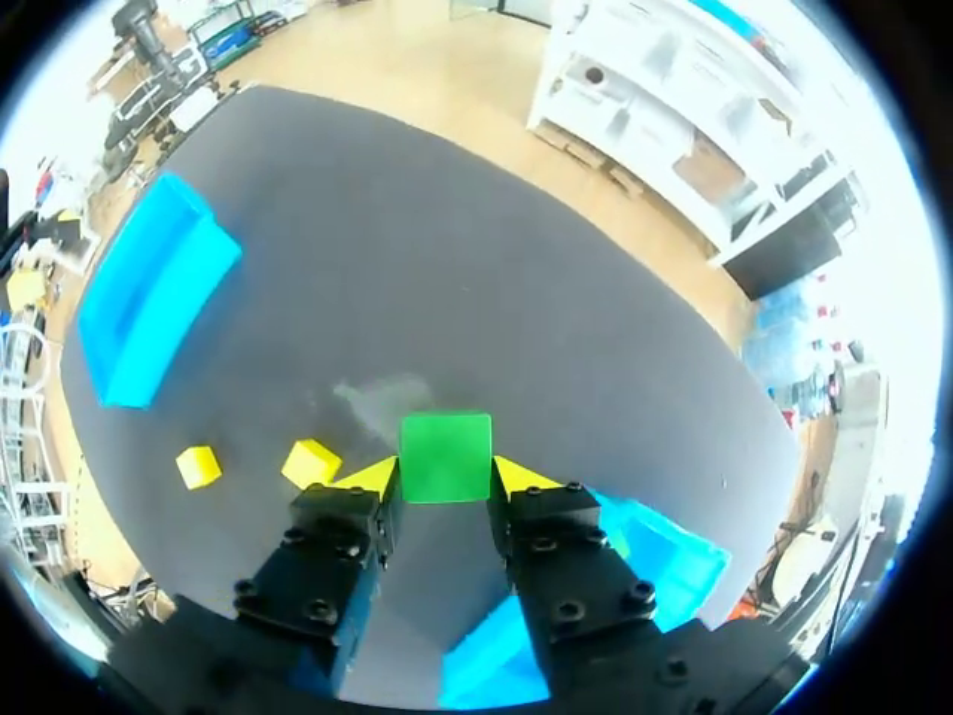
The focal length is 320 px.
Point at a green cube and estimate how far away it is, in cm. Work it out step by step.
Pixel: (445, 449)
Opposite edges: (398, 458), (492, 458)
Apparent size = 492 − 398 = 94 px
Real size ≈ 2.9 cm
Depth = focal length × real size ÷ apparent size = 320 × 2.9 ÷ 94 = 9.9 cm
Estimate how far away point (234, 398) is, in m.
0.232
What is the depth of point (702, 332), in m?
0.259
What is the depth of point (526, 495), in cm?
8.2
